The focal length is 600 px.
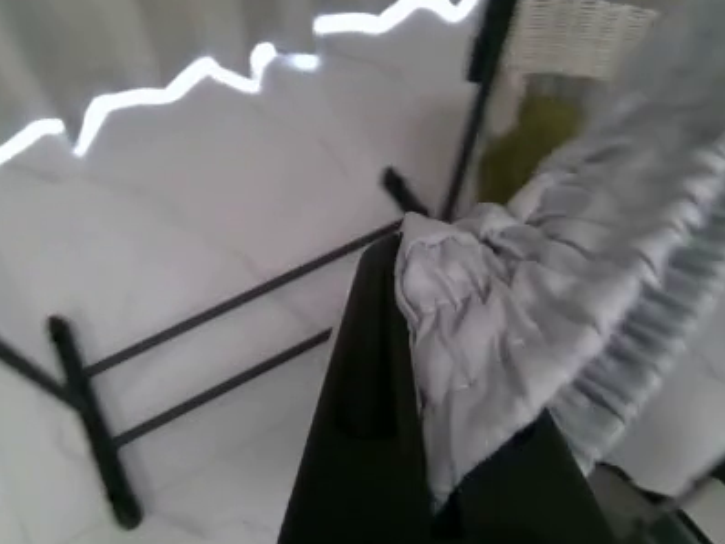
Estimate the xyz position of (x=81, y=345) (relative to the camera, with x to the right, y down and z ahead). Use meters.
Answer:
(-0.518, 0.137, 1.082)

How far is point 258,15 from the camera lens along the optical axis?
1.30m

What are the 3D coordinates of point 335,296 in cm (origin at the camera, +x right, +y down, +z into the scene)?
(-5.1, 4.8, 114.2)

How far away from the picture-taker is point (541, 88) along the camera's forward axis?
1.07m

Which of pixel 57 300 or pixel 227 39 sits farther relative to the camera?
pixel 227 39

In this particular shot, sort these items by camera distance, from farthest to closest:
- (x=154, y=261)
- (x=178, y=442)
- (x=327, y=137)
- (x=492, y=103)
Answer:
(x=327, y=137) > (x=154, y=261) > (x=178, y=442) > (x=492, y=103)

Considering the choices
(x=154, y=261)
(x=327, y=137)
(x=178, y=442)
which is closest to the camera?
(x=178, y=442)

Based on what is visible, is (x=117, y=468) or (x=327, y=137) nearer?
(x=117, y=468)

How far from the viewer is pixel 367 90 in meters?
1.42

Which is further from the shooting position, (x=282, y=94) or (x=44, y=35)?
(x=282, y=94)

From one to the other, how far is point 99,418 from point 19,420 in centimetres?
14.9

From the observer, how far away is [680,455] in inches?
41.40

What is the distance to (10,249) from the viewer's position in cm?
116.8

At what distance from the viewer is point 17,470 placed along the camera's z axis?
3.202 feet

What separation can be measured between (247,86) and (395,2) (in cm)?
45.1

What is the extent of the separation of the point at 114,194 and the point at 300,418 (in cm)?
62.8

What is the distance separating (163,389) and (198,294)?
19.3 centimetres

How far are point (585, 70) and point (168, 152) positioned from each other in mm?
863

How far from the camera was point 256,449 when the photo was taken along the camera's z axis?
1.01m

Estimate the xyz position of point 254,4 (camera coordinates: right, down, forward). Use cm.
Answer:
(-23.2, -57.9, 127.2)

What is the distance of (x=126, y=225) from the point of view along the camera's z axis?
1206 mm

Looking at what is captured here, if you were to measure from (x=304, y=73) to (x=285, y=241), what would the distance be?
1.563 ft

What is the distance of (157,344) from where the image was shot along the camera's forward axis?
3.568 feet
